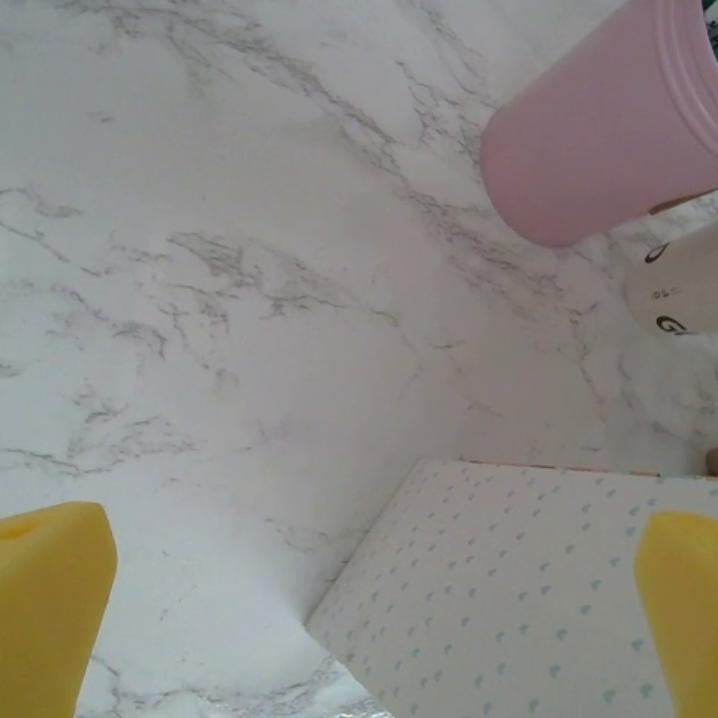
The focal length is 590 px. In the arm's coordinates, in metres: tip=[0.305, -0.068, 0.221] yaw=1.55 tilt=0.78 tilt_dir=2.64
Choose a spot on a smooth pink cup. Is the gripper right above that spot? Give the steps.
Smooth pink cup: at (633, 126)
Going straight down, the gripper lands at: (195, 479)
Gap right in the image ≈ 0.179 m
Gap up in the image ≈ 0.173 m
Image right, in the arm's axes = (cos(yaw), sin(yaw)) = (cos(1.55), sin(1.55)) = (0.021, 1.000)
Image up, in the arm's axes = (-sin(yaw), cos(yaw)) = (-1.000, 0.021)
Move = gap right × image right + gap up × image up = 0.179 × (0.021, 1.000) + 0.173 × (-1.000, 0.021) = (-0.169, 0.183) m
New position = tip + move = (0.305, -0.068) + (-0.169, 0.183) = (0.136, 0.115) m
Distance to move = √((-0.169)² + 0.183²) = 0.249 m
Lined up (within 0.02 m)? 0.249 ≥ 0.02, so no
